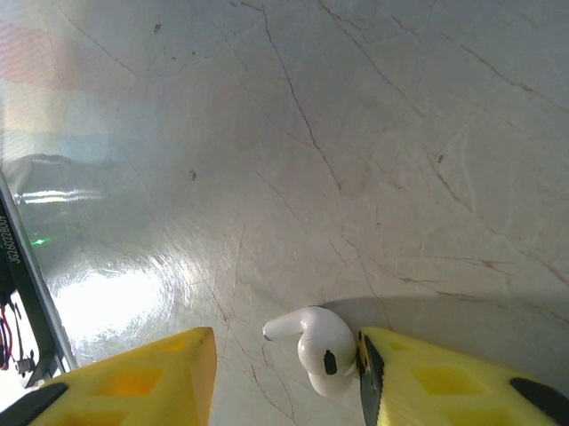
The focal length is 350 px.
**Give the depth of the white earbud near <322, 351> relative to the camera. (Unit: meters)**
0.089 m, roughly.

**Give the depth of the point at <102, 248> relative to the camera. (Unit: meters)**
0.184 m, roughly.

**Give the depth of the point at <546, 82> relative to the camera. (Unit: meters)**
0.065 m, roughly.

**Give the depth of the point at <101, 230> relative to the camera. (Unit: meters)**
0.182 m, roughly.

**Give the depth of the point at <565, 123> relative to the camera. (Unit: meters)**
0.064 m, roughly.

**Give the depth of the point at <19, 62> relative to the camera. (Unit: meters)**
0.231 m, roughly.

